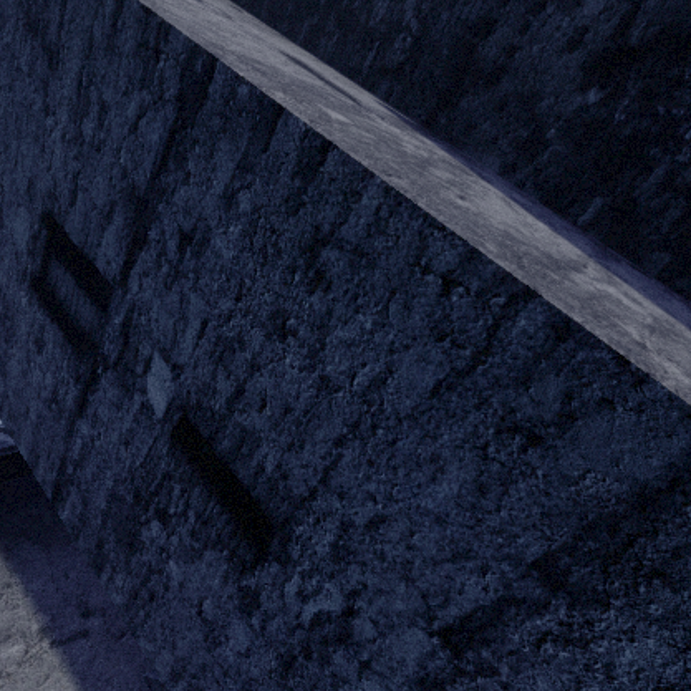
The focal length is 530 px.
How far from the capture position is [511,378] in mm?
1773

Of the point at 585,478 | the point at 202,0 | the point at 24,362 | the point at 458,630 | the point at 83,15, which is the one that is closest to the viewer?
the point at 585,478

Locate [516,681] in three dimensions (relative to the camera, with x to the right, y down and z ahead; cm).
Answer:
(60, 121, 187)

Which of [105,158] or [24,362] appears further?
[24,362]

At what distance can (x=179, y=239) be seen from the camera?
2585mm

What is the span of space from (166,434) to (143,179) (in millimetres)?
1352

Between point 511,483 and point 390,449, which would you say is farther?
point 390,449

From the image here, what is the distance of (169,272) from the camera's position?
266 centimetres

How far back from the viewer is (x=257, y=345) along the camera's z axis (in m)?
2.38

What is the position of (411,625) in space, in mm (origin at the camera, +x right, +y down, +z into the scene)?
(262, 1139, 2091)

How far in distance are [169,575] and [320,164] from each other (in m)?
2.49

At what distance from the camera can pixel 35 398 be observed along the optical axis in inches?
147

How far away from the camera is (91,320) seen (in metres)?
3.14

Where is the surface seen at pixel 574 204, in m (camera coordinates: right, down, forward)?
(1.52, -0.93, 3.91)

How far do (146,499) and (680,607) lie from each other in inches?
104

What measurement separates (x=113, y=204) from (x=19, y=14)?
4.54 feet

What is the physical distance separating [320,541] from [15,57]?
3.38m

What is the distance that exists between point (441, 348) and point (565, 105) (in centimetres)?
277

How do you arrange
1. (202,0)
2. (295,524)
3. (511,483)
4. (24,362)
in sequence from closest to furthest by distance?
(511,483) < (295,524) < (24,362) < (202,0)

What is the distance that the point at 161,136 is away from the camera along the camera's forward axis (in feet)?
8.42

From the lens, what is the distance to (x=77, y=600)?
13.4 ft

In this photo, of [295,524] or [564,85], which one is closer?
[295,524]

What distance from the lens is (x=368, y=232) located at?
2001 millimetres
